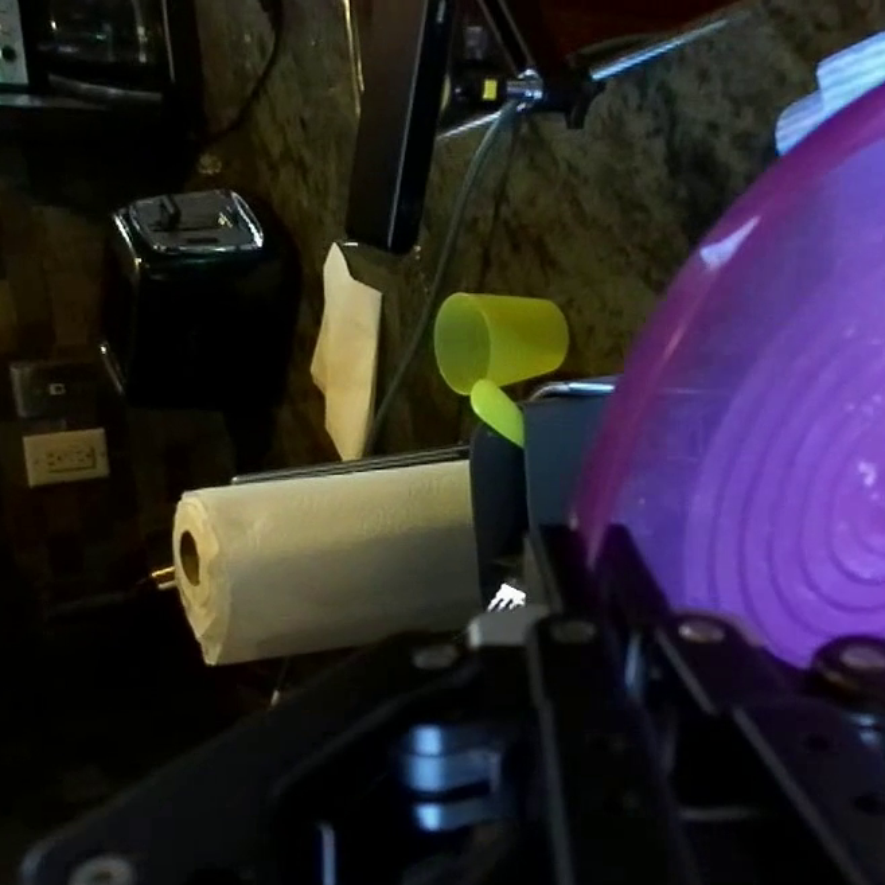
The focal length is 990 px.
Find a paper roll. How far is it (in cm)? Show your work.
Location: (324, 560)
Opposite edges: (317, 477), (336, 647)
Size in pixels = √((336 − 317)² + (647 − 477)²) = 171 px
Physical size ≈ 13.2 cm
Distance = focal length × physical size / size in pixels = 990 × 13.2 / 171 = 76.4 cm
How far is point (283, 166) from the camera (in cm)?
116.7
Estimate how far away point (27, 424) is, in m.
1.505
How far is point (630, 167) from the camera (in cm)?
67.8
